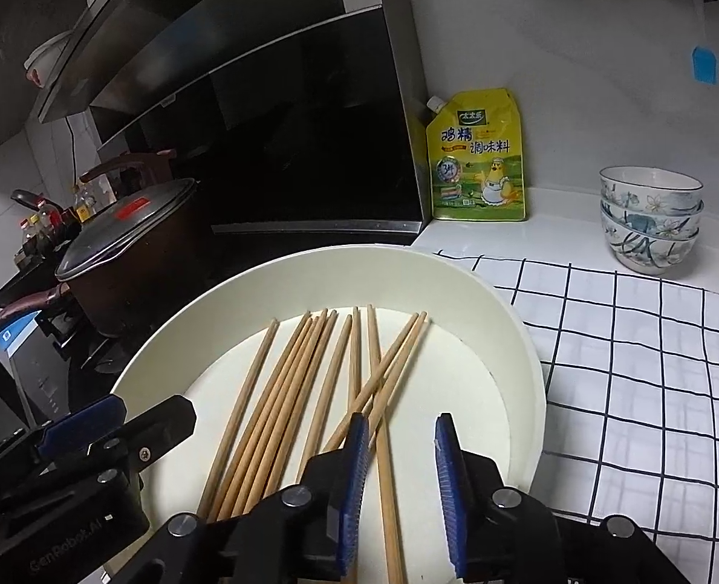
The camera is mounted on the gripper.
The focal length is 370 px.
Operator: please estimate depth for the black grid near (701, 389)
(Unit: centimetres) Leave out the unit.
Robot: 18.7
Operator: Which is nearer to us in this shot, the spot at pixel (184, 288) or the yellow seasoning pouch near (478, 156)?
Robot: spot at pixel (184, 288)
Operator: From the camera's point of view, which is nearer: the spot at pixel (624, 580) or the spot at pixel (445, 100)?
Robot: spot at pixel (624, 580)
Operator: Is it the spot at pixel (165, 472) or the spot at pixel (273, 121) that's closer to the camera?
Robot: spot at pixel (165, 472)
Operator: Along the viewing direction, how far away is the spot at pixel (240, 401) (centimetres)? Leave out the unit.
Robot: 26.5
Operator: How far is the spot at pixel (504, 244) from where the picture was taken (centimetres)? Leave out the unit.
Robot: 41.0
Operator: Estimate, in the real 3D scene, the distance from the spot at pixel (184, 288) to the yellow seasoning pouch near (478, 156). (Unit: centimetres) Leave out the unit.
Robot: 38.0
